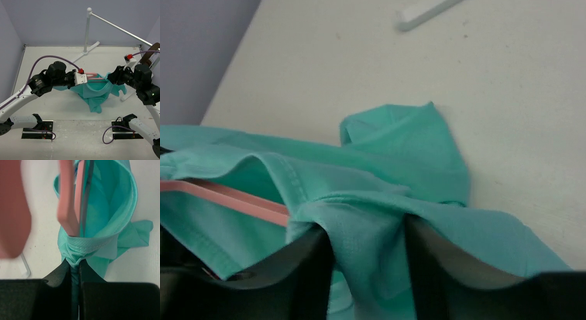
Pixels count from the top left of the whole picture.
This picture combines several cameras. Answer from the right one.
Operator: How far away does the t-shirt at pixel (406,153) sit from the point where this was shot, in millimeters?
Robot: around 474 millimeters
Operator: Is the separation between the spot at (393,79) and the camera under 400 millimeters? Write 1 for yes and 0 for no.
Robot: 0
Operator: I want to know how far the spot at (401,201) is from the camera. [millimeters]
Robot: around 130 millimeters
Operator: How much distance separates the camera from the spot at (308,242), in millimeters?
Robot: around 98 millimeters
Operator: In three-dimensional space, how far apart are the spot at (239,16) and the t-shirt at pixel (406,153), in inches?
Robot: around 25.3 inches
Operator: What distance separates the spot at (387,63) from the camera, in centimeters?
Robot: around 56.7 centimeters
